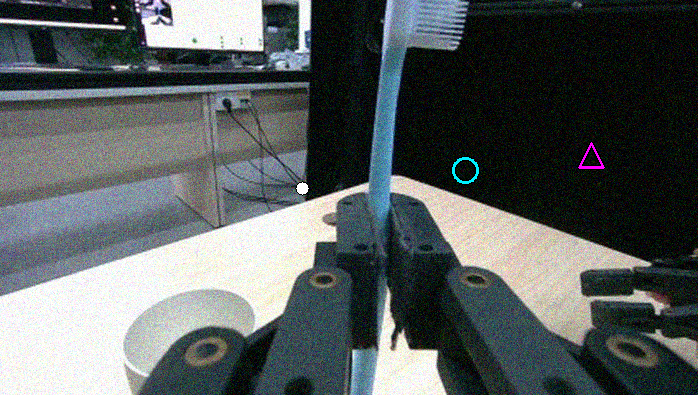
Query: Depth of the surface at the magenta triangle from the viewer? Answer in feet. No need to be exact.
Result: Roughly 3 ft from the viewpoint.
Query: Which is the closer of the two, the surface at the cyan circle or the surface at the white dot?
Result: The surface at the cyan circle, it seems.
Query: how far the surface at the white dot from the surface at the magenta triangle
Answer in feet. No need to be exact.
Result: The distance is about 5 ft.
